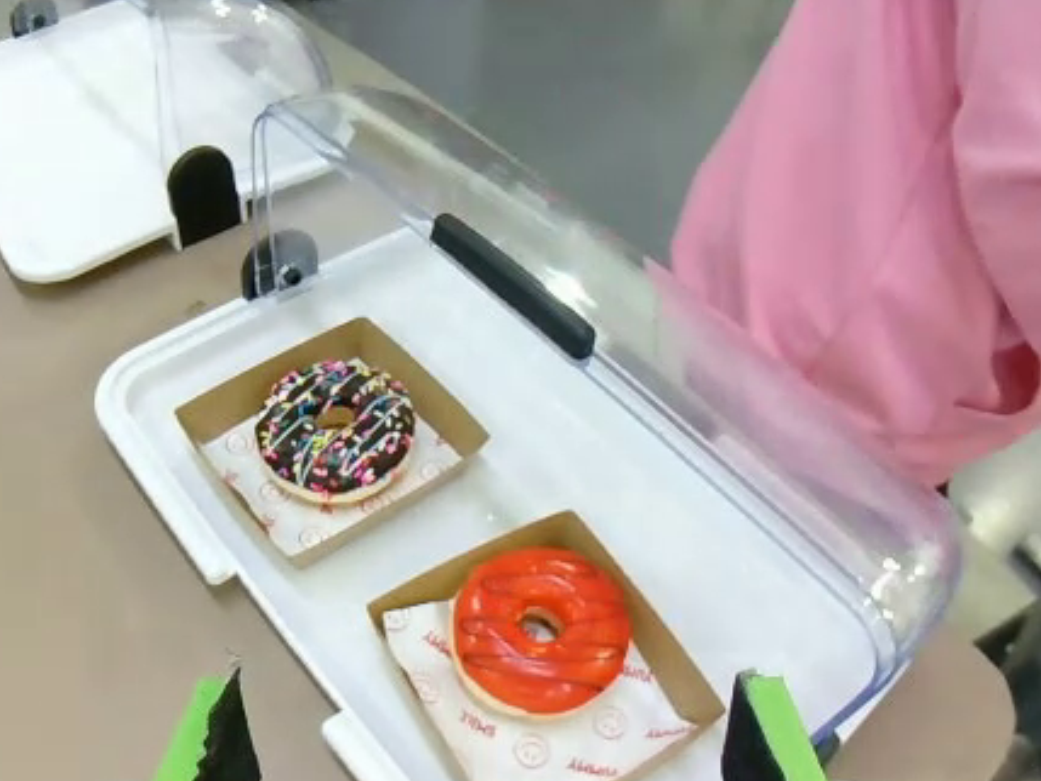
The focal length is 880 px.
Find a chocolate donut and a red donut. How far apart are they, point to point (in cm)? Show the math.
Chocolate donut: pixel (336, 423), depth ≈ 50.4 cm
Red donut: pixel (542, 622), depth ≈ 44.6 cm
Gap in the image plane ≈ 15.5 cm
Depth gap = 50.4 − 44.6 = 5.8 cm
Straight-line distance = √(gap in the image plane² + depth gap²) = √(15.5² + 5.8²) = 16.5 cm
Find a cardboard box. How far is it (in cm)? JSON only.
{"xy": [234, 398], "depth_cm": 52.4}
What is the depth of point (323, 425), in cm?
50.3
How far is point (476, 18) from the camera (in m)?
2.915
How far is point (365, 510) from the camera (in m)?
0.488
